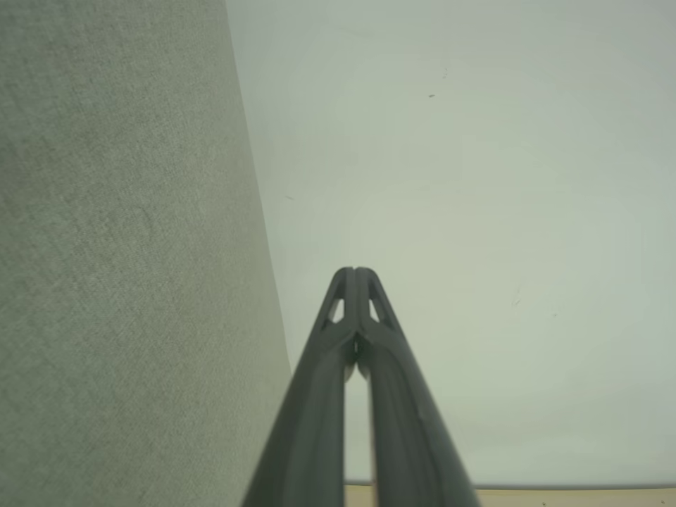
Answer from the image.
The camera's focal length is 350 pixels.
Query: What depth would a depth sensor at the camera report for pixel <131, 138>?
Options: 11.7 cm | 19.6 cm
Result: 19.6 cm
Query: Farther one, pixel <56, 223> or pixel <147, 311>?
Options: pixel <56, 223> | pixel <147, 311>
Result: pixel <147, 311>
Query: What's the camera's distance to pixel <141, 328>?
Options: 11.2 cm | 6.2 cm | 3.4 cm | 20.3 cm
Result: 20.3 cm
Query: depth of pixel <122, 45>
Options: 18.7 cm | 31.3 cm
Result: 18.7 cm
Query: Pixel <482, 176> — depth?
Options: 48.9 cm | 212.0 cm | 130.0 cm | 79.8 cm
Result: 48.9 cm
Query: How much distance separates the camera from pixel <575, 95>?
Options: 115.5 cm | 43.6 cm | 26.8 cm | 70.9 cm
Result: 43.6 cm
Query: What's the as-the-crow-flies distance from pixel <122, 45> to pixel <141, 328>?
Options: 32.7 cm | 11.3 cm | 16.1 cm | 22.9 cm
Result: 16.1 cm
